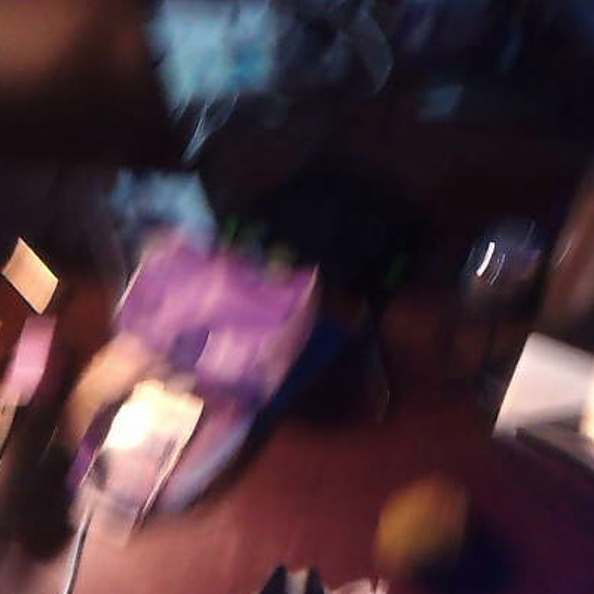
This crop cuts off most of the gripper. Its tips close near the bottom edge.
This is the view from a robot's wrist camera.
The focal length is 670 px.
Q1. How far must the arm move sideways so the gripper is aligned with the kiwi @ (420, 524) in cm?
A1. right: 5.3cm

Q2. What is the projected distance from the fingertips to the kiwi @ (420, 524) along the approach direction in cm?
A2. 31.0cm

